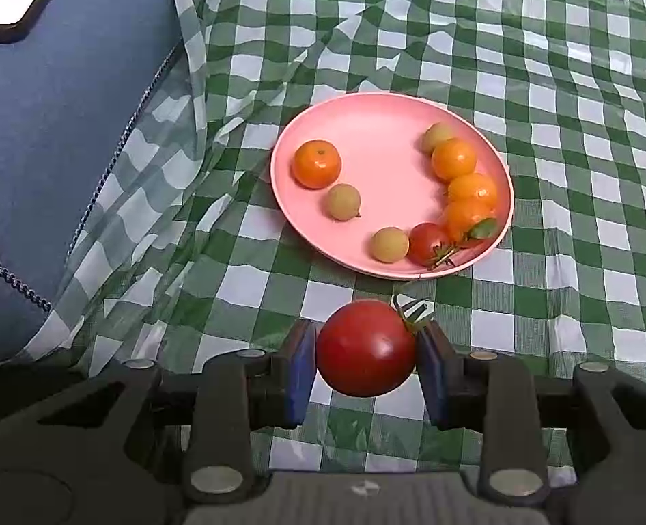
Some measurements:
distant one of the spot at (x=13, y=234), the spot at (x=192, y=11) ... The spot at (x=192, y=11)
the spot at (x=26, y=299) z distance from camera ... 10.2 inches
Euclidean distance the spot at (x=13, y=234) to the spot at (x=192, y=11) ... 10.4 inches
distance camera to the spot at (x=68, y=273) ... 11.8 inches
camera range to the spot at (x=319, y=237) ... 14.8 inches
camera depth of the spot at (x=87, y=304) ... 11.9 inches
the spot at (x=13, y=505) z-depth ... 2.0 inches
